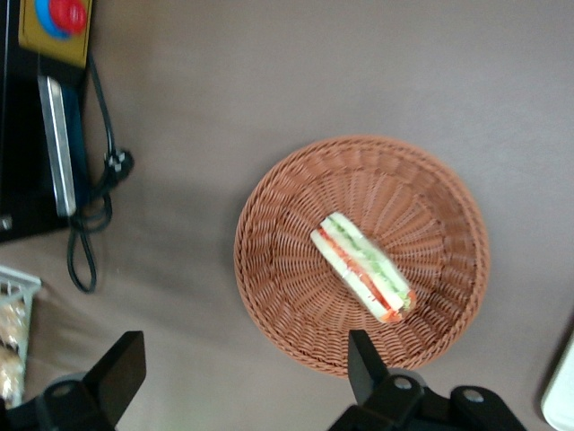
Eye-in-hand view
Question: Along the viewing direction, how far away is the point at (560, 295) (cm)? Just the number.
Answer: 42.6

Question: For this image, determine the depth of the point at (212, 98). Measure in cm. Just the number.
Answer: 45.7

Question: what depth is the point at (4, 154) at
Measure in cm. Just the number.
Answer: 39.1

Question: From where this photo was taken, how far away is the point at (259, 57) (cm)? Just the number.
Answer: 43.8

Question: What's the depth to the point at (122, 67) (cm)? Just the number.
Answer: 47.1

Question: What is the distance between the camera and the point at (64, 75) (cm)? Just the number.
Answer: 43.9

